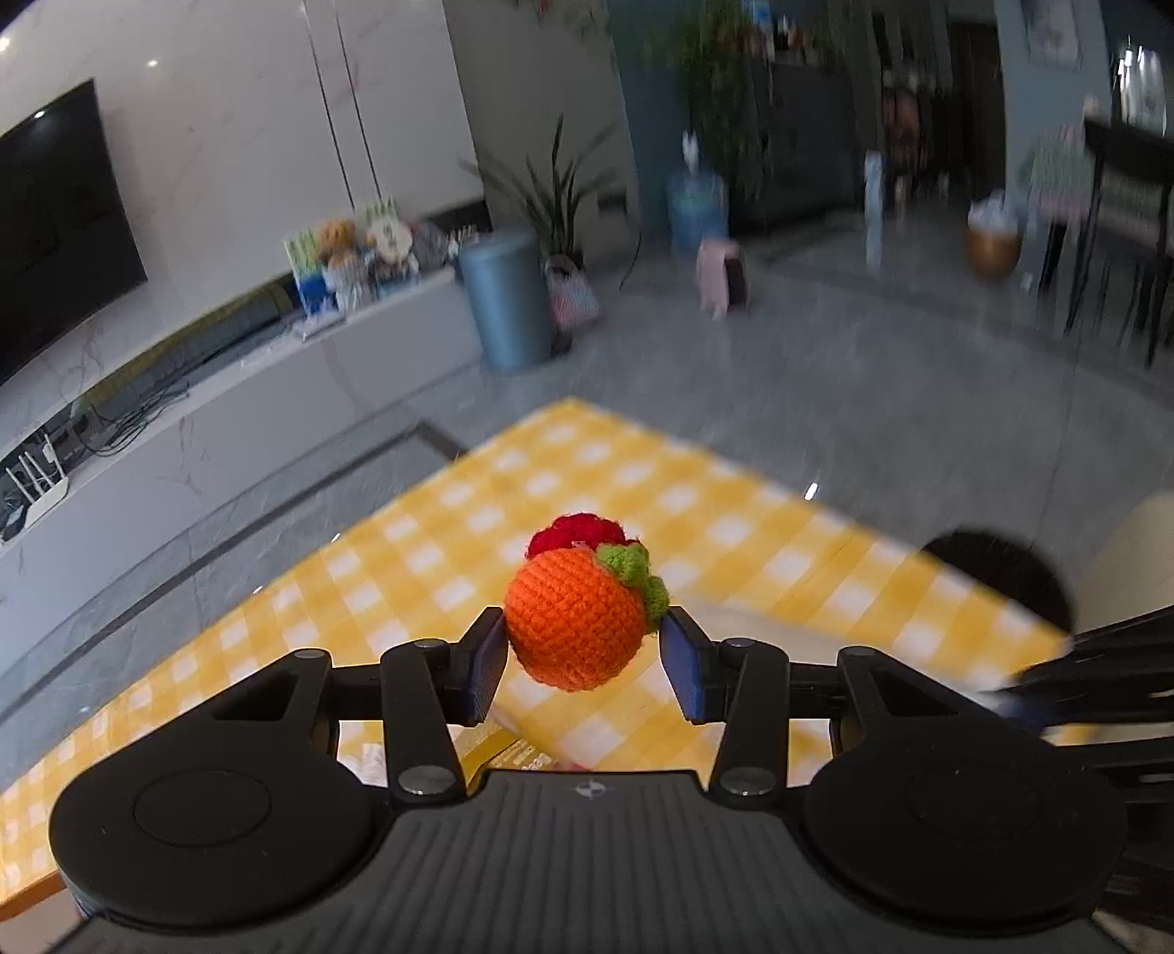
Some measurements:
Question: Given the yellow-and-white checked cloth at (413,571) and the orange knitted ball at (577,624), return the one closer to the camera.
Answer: the orange knitted ball

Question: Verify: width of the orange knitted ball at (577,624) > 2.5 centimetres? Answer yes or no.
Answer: yes

